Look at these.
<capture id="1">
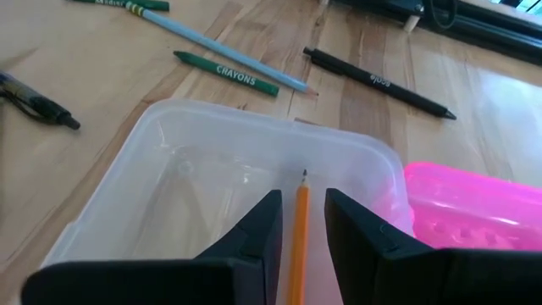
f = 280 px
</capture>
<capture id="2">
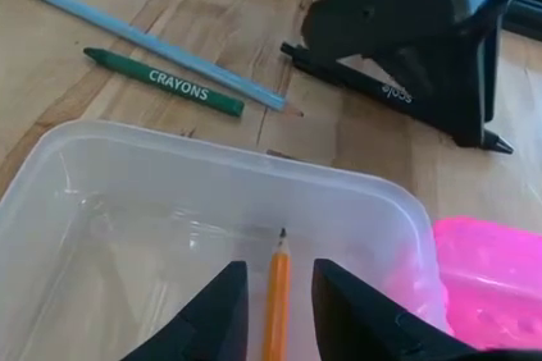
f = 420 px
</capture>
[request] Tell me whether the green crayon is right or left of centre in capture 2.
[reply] left
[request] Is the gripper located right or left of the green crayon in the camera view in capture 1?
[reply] right
